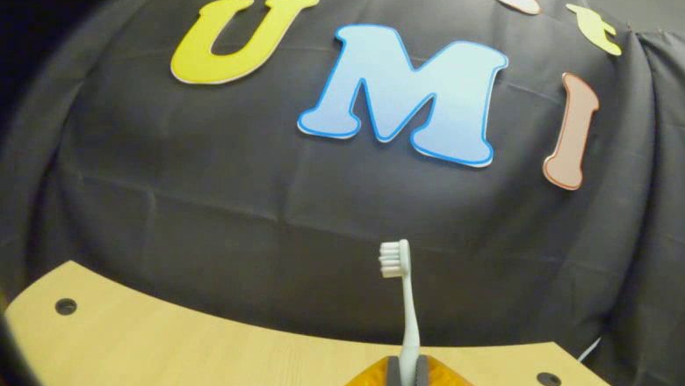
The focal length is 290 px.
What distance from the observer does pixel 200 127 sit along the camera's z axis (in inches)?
21.95

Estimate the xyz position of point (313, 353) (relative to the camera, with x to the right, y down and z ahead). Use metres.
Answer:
(-0.062, 0.285, 0.385)

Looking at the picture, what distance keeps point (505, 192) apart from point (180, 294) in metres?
0.794

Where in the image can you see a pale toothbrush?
(406, 305)

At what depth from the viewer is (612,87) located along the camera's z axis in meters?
0.534

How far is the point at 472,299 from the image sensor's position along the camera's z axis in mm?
547

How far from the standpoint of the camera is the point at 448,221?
555mm

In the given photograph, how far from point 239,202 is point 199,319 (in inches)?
10.51

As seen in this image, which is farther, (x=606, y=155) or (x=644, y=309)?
(x=606, y=155)

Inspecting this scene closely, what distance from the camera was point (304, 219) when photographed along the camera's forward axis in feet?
1.818

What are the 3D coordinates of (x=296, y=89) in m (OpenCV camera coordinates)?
(-0.109, -0.253, 0.567)

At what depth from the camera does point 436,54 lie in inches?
21.70

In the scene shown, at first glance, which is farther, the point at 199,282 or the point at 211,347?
the point at 199,282

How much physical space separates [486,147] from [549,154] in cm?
17.9

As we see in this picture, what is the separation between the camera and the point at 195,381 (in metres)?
0.260

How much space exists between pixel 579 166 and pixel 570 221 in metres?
0.167

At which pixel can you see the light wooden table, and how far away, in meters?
(196,375), 0.271 meters

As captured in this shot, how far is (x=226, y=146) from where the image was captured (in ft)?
1.831
